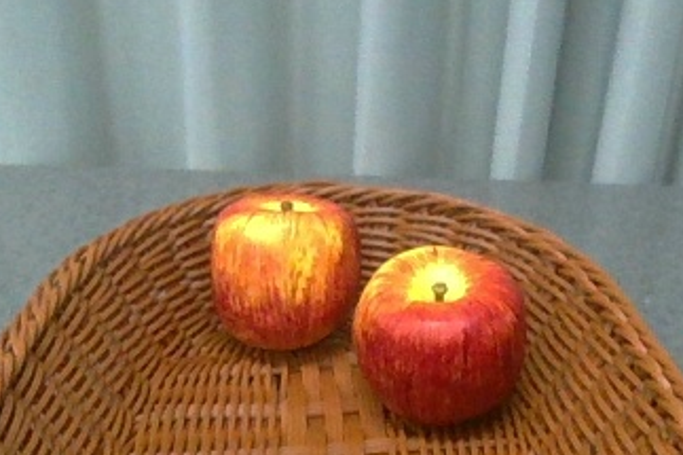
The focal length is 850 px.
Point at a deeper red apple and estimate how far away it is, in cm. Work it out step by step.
Position in the image: (440, 333)
Edges: (439, 246), (439, 426)
Size in pixels = 426 - 246 = 180 px
True size ≈ 7.3 cm
Depth = focal length * true size / size in pixels = 850 * 7.3 / 180 = 34.5 cm
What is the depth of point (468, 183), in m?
0.675
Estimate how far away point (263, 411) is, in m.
0.362
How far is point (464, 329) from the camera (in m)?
0.316
